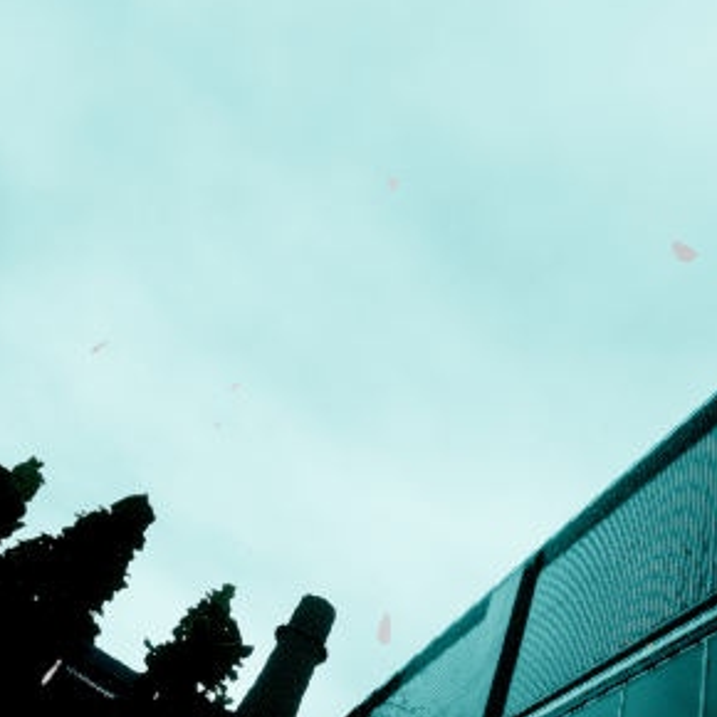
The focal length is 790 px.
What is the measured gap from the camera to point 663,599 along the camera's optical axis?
7.67 m

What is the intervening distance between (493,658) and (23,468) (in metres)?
21.3

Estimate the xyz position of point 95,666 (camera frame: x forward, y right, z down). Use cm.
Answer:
(3377, -1162, 1354)

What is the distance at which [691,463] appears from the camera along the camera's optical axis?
28.7 feet

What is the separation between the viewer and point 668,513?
28.2 feet

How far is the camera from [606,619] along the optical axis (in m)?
8.52

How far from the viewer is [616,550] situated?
926 cm

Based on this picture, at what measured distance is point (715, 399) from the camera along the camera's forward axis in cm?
847

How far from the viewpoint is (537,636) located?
32.7 ft

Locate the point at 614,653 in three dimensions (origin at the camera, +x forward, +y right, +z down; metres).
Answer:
(7.96, 2.47, 2.89)

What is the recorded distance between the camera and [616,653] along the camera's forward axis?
7914 millimetres

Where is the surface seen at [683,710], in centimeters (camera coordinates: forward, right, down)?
(667, 261, 287)

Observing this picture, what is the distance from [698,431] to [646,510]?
106 centimetres

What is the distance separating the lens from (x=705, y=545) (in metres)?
7.53
